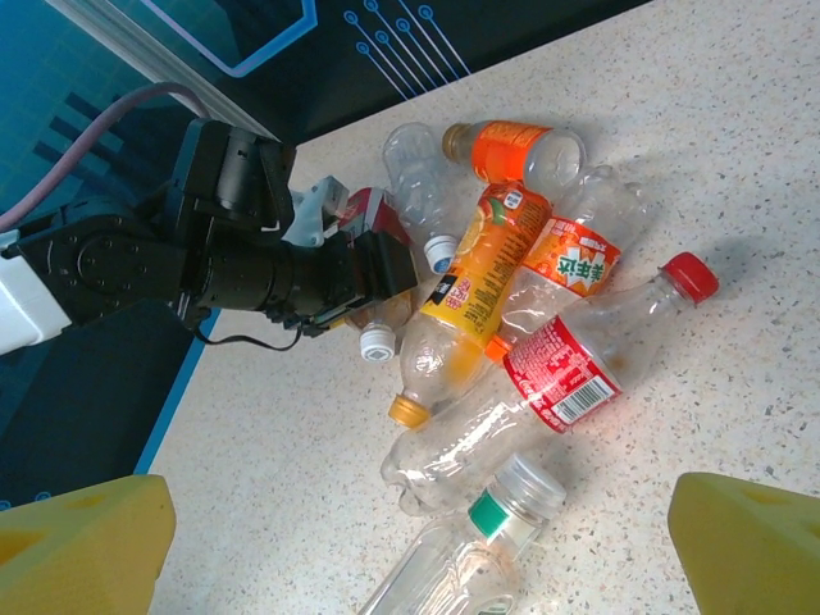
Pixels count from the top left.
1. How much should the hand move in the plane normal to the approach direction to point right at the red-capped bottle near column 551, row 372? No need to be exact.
right by 8 centimeters, down by 9 centimeters
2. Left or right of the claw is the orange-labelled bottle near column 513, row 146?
right
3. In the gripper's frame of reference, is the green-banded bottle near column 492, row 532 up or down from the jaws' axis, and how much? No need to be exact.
down by 17 centimeters
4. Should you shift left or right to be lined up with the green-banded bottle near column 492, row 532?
right
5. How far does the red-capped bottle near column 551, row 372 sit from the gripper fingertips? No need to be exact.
22 centimeters
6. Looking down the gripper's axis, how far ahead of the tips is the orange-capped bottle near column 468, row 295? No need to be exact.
27 centimeters
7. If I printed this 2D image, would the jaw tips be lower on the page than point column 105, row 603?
no
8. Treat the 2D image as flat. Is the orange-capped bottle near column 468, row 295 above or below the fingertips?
above
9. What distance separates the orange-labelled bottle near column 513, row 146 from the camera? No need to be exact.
40 centimeters
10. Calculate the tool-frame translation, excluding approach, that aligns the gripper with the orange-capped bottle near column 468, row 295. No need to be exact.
right by 4 centimeters, down by 8 centimeters
